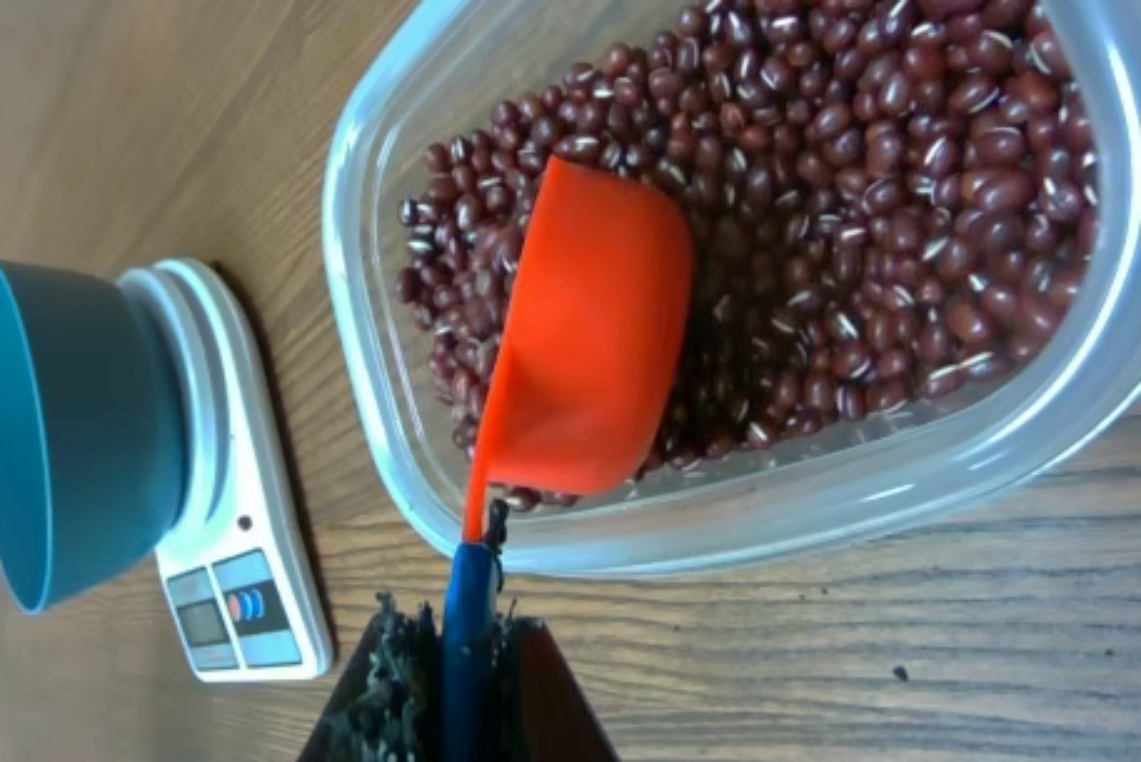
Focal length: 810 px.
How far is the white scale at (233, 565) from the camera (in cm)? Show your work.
Actual size ≈ 20.9 cm
Edges: (160, 262), (262, 677)
Size in the image = sqrt((262 - 160)^2 + (677 - 262)^2) = 427 px
Depth = focal length * actual size / size in the image = 810 * 20.9 / 427 = 39.6 cm
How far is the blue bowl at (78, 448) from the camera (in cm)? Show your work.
Actual size ≈ 13.8 cm
Edges: (59, 270), (93, 582)
Size in the image = sqrt((93 - 59)^2 + (582 - 270)^2) = 314 px
Depth = focal length * actual size / size in the image = 810 * 13.8 / 314 = 35.6 cm
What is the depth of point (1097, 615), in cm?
15.0
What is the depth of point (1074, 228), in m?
0.119
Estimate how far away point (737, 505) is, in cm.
12.7
